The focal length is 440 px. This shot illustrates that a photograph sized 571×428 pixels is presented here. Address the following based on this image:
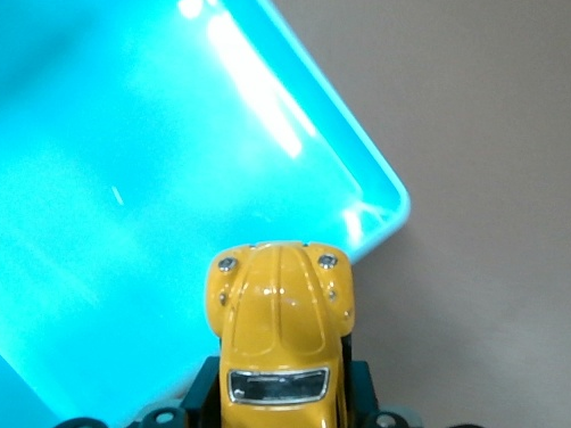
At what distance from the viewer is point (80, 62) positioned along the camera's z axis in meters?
0.33

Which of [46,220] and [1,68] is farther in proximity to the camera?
[46,220]

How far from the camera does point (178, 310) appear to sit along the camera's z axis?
34.3 cm

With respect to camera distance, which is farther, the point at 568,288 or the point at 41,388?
the point at 41,388

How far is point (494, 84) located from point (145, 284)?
30.1 cm

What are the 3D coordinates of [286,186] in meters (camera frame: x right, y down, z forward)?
(0.001, -0.020, 0.330)

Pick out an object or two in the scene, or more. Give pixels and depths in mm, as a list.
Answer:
- bin (84, 182): 338 mm

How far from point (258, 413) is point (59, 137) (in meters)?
0.29

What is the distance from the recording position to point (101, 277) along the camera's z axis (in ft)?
1.13

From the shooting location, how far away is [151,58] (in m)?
0.33

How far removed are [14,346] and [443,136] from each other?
1.202 ft

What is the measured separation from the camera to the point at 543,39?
1.022 feet

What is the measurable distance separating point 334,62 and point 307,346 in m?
0.25

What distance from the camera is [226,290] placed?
0.437 feet

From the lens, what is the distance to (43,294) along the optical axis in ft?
1.14

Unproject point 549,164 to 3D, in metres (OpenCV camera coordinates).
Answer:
(0.199, -0.037, 0.320)

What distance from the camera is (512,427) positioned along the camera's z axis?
1.119 ft

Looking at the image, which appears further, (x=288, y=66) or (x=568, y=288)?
(x=568, y=288)
